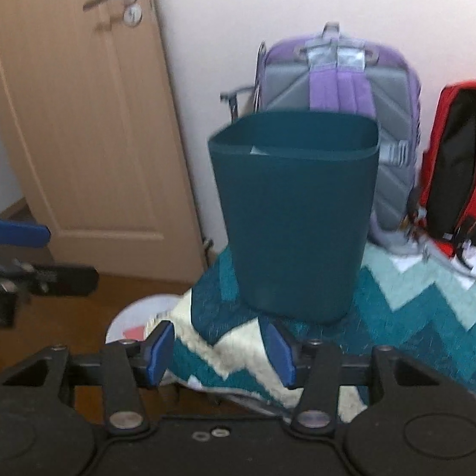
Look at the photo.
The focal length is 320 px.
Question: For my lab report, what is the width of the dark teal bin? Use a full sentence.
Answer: The dark teal bin is approximately 19.7 centimeters in width.

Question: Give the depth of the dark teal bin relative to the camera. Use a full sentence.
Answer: Along the camera's viewing axis, the dark teal bin is 34.3 centimeters out.

